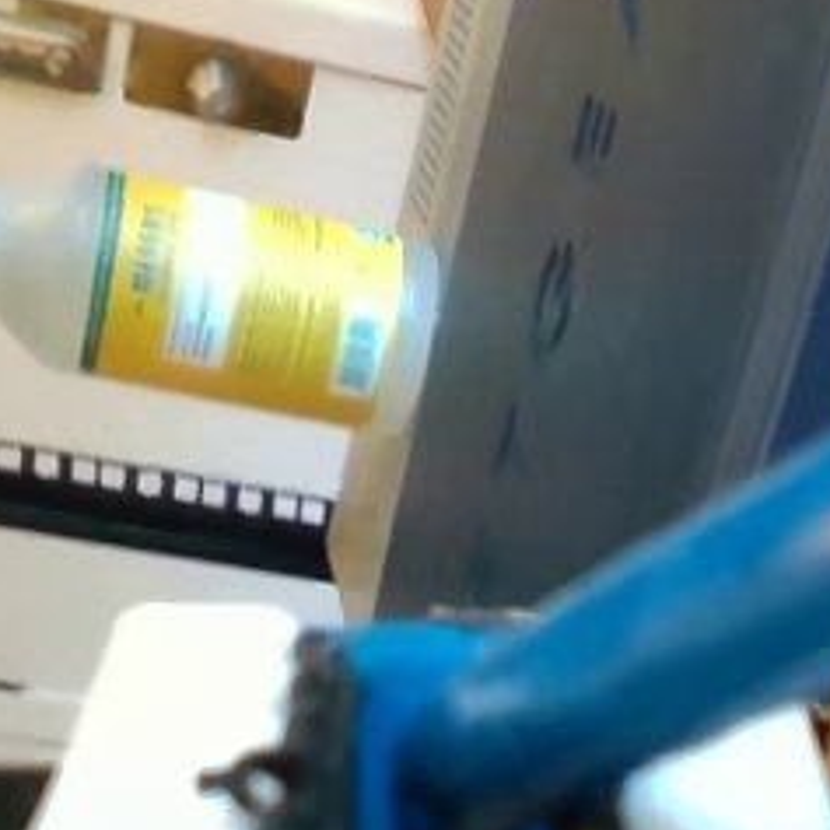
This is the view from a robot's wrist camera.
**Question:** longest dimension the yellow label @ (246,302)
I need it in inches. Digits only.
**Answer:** 3.8

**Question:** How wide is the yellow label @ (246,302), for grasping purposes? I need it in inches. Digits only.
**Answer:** 2.5

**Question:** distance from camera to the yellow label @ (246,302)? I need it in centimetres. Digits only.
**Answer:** 68.9

